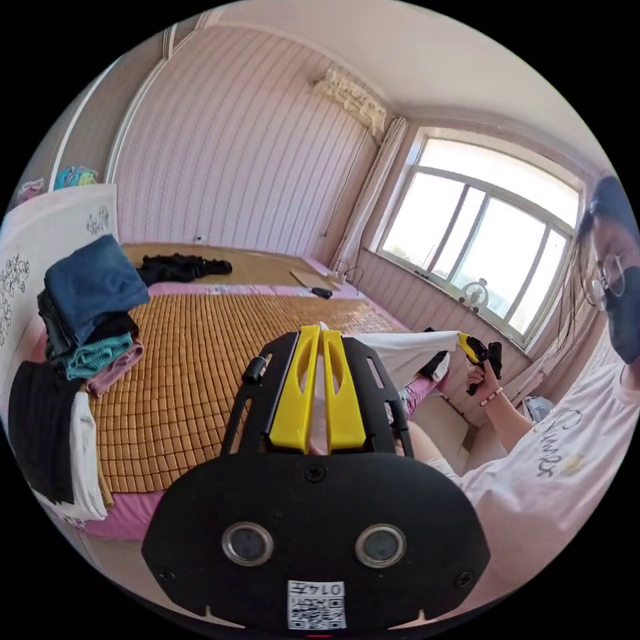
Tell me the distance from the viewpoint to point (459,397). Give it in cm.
About 143.0 cm
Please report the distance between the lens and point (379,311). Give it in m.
About 1.420 m
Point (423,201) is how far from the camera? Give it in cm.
About 170.2 cm
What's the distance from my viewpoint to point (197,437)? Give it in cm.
About 32.7 cm
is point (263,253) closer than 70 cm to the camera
No
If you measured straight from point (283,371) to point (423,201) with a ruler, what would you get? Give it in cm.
About 248.8 cm
